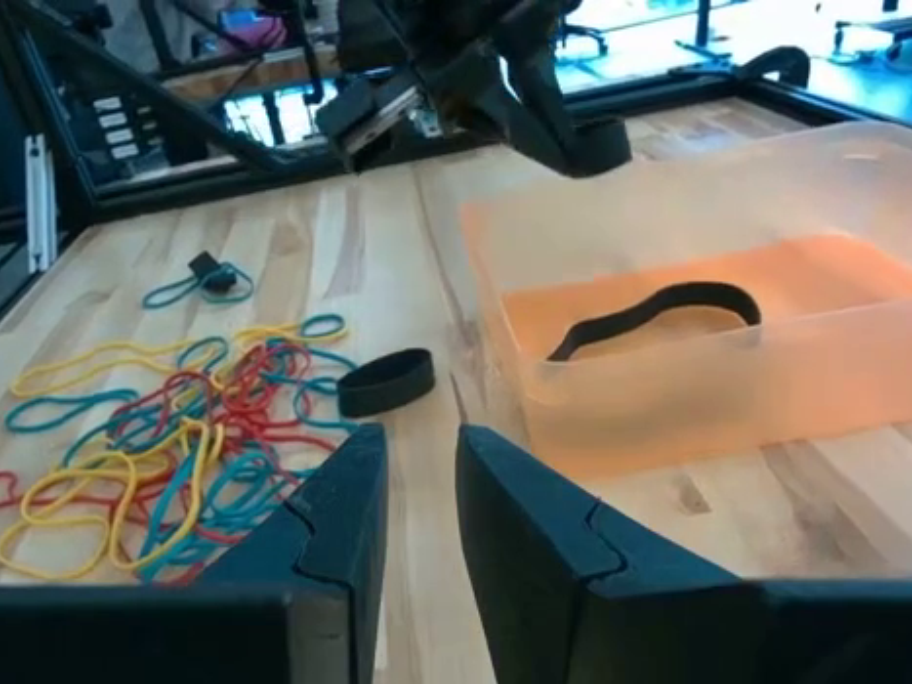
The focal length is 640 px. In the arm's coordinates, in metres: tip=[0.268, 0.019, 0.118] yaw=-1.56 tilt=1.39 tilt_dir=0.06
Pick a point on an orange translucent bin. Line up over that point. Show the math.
Orange translucent bin: pixel (844, 372)
Where the gripper would land: below the image
Gap right in the image ≈ 0.154 m
Gap up in the image ≈ 0.124 m
Image right, in the arm's axes = (cos(yaw), sin(yaw)) = (cos(-1.56), sin(-1.56)) = (0.011, -1.000)
Image up, in the arm's axes = (-sin(yaw), cos(yaw)) = (1.000, 0.011)
Move = gap right * image right + gap up * image up = 0.154 * (0.011, -1.000) + 0.124 * (1.000, 0.011) = (0.126, -0.153) m
Target = tip + move = (0.268, 0.019) + (0.126, -0.153) = (0.394, -0.134) m
Distance to move = sqrt(0.126^2 + (-0.153)^2) = 0.198 m
Already lined up (within 0.02 m)? 0.198 >= 0.02, so no
